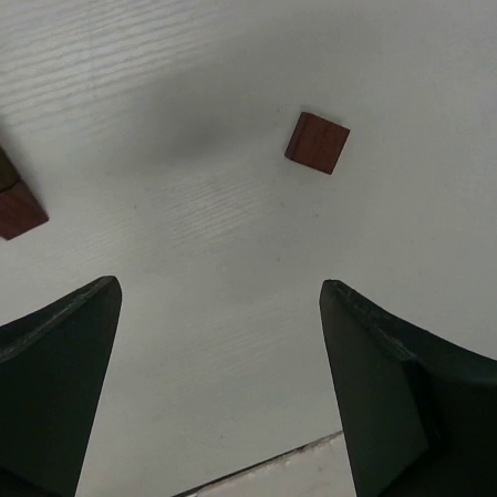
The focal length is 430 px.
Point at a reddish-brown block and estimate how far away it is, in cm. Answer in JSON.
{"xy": [318, 142], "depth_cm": 25.9}
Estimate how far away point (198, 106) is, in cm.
25.3
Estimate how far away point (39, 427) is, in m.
0.091
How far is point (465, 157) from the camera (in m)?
0.295
